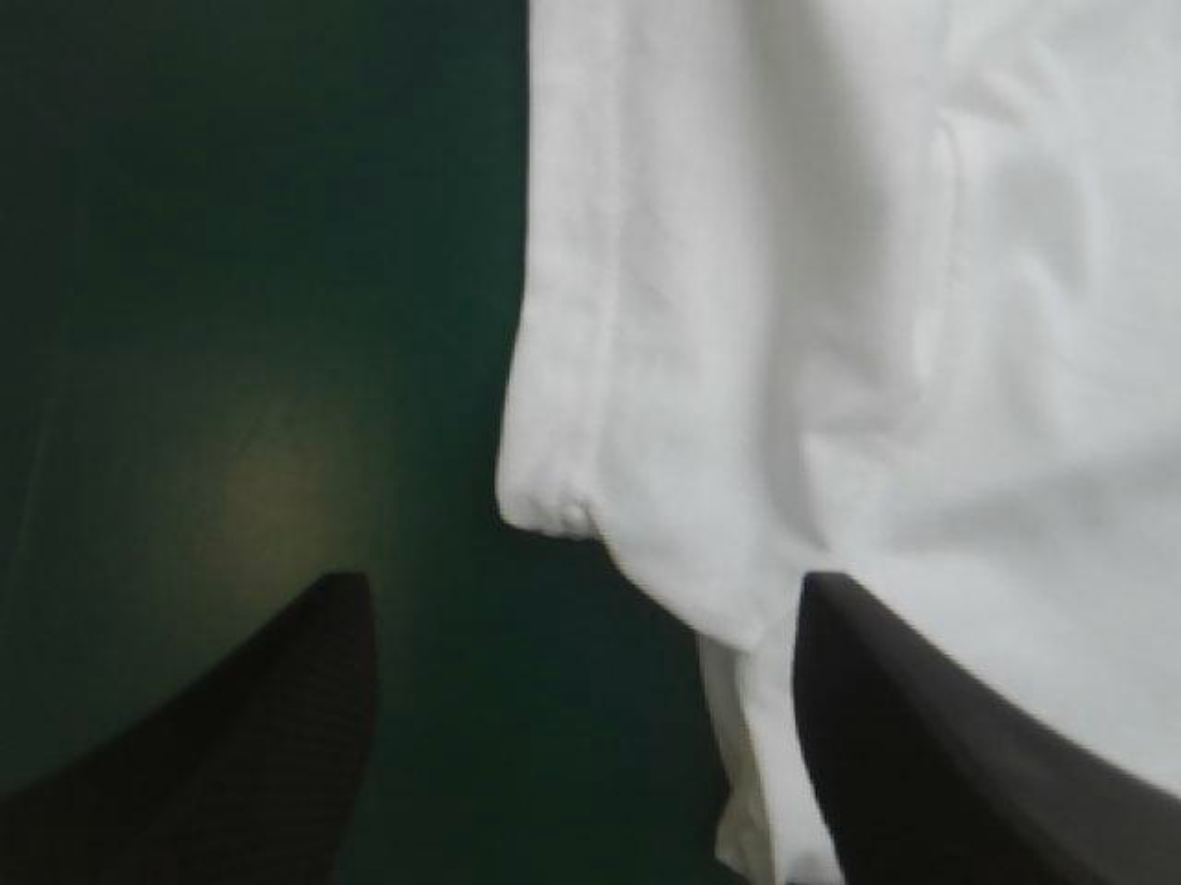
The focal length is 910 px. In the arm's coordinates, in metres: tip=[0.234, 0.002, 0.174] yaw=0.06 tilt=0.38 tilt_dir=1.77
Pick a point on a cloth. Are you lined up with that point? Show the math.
Cloth: pixel (851, 312)
Going straight down, the gripper lands at: (613, 539)
Gap right in the picture: about 0.056 m
Gap up in the picture: about 0.051 m
Picture right, in the arm's axes = (cos(yaw), sin(yaw)) = (cos(0.06), sin(0.06)) = (0.998, 0.060)
Picture up, in the arm's axes = (-sin(yaw), cos(yaw)) = (-0.060, 0.998)
Move = gap right * picture right + gap up * picture up = 0.056 * (0.998, 0.060) + 0.051 * (-0.060, 0.998) = (0.053, 0.054) m
Target = tip + move = (0.234, 0.002) + (0.053, 0.054) = (0.287, 0.056) m
Length of the move = sqrt(0.053^2 + 0.054^2) = 0.076 m
Lined up (within 0.02 m)? 0.076 >= 0.02, so no
